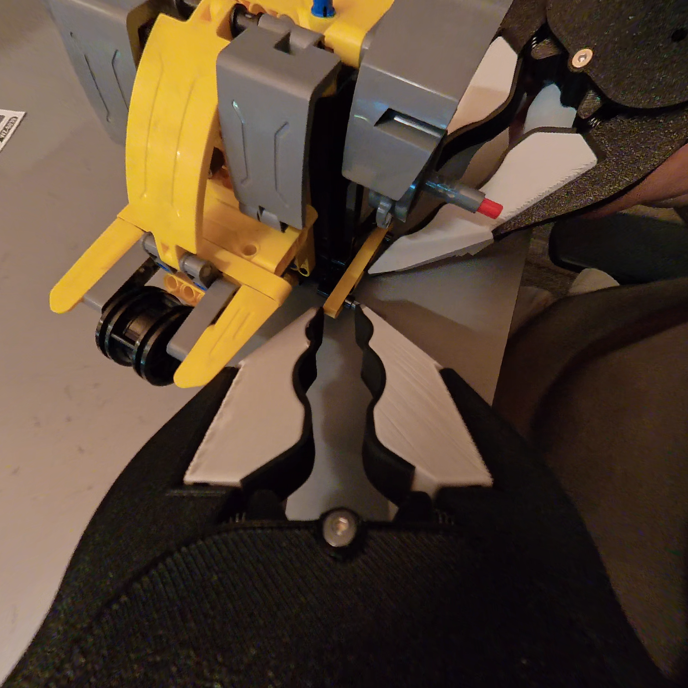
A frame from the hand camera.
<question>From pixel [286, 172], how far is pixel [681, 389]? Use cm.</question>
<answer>22.7 cm</answer>
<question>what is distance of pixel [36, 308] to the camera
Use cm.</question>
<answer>17.2 cm</answer>
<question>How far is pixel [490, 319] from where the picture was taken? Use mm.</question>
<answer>178 mm</answer>
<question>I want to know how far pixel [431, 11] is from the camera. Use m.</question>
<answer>0.069 m</answer>
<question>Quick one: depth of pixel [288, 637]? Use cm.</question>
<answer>4.1 cm</answer>
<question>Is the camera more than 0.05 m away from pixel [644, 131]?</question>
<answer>Yes</answer>
